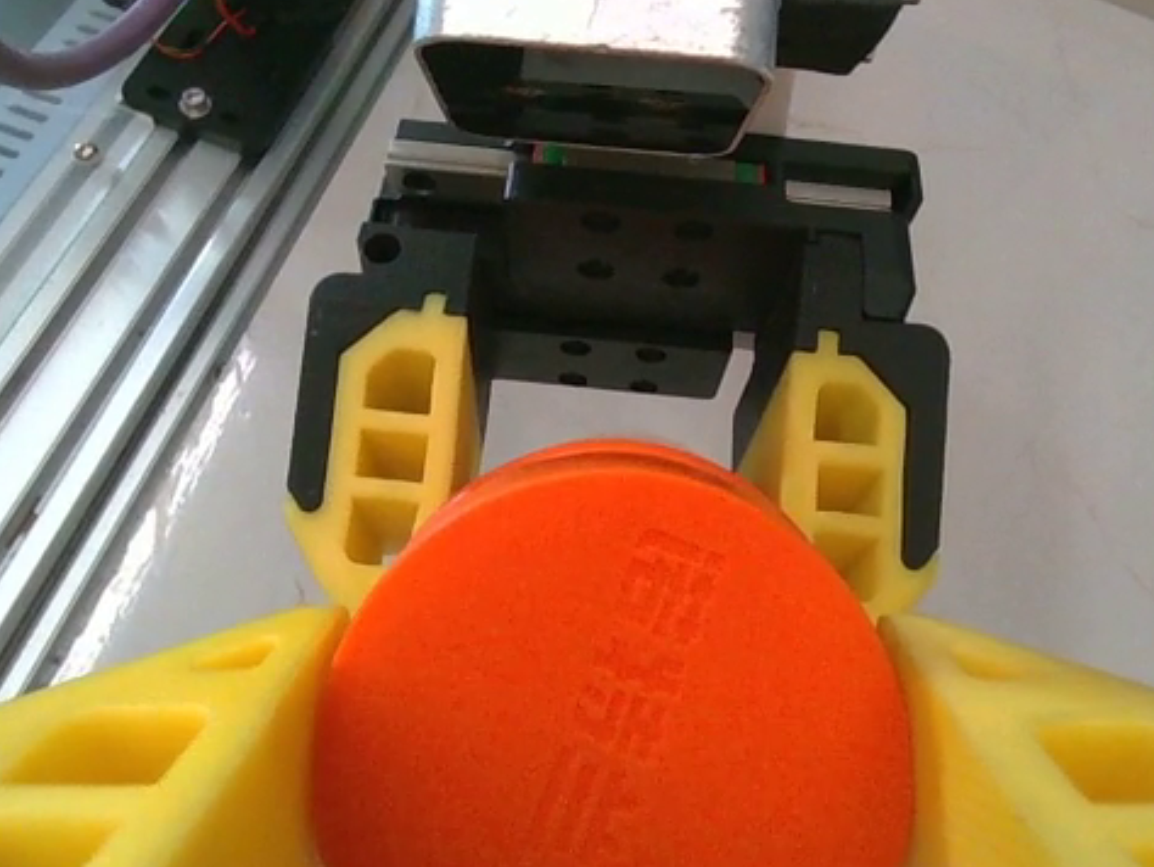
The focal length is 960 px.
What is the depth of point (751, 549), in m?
0.075
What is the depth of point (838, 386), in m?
0.154
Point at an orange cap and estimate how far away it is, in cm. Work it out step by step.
Pixel: (609, 687)
Edges: (332, 672), (892, 672)
Size in the image = 892 - 332 = 560 px
Actual size ≈ 4.5 cm
Distance = focal length · actual size / size in the image = 960 · 4.5 / 560 = 7.7 cm
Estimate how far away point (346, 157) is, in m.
0.441
